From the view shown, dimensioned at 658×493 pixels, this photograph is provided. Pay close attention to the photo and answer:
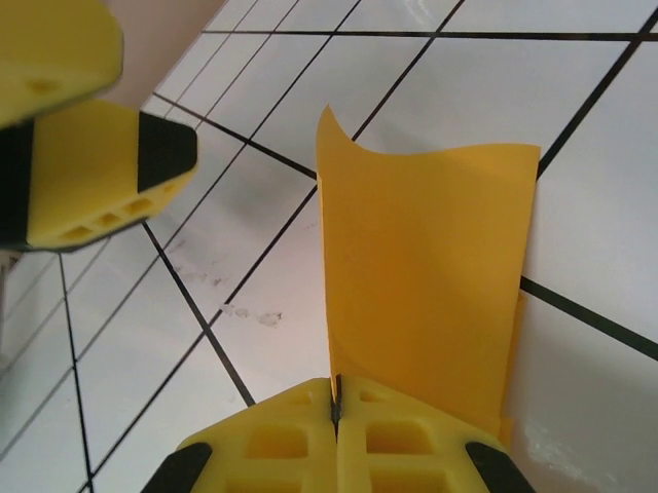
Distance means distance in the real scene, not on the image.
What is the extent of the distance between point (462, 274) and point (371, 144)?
0.094m

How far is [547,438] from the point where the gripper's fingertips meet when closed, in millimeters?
59

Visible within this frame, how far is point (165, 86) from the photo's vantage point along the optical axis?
49.5 cm

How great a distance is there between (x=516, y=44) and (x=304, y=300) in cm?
14.8

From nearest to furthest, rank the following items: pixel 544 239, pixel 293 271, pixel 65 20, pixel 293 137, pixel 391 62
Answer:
pixel 65 20 → pixel 544 239 → pixel 293 271 → pixel 391 62 → pixel 293 137

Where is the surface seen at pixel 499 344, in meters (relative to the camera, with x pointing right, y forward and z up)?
(0.052, 0.123, -0.028)

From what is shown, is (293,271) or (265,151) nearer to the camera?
(293,271)

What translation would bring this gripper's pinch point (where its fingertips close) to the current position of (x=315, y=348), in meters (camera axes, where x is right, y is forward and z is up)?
(-0.008, 0.073, -0.006)

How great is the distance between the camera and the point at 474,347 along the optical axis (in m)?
0.126

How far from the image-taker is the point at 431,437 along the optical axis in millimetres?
65

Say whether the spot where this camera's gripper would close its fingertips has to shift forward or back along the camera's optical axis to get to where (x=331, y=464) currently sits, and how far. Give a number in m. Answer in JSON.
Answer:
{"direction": "back", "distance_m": 0.035}

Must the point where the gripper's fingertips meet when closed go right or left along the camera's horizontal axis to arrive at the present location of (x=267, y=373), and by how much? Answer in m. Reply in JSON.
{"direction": "left", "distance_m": 0.028}

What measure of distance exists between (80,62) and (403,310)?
0.371 ft

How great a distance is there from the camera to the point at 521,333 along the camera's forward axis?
122 millimetres

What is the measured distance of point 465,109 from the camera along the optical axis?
7.05 inches

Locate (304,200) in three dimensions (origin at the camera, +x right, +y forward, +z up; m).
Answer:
(-0.013, 0.218, 0.027)

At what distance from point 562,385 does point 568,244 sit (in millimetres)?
43

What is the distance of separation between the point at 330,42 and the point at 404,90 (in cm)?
10.8

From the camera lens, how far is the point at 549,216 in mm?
134

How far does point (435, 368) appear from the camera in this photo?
12.9cm

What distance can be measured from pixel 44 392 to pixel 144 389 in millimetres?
130

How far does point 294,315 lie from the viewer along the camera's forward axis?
0.596 ft

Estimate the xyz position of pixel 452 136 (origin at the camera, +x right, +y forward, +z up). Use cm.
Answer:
(5.4, 17.6, 5.0)

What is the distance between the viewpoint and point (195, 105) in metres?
0.395

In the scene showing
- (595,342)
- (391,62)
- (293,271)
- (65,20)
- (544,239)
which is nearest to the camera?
(65,20)

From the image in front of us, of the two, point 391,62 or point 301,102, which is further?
point 301,102

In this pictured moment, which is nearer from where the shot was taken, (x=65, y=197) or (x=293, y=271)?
(x=65, y=197)
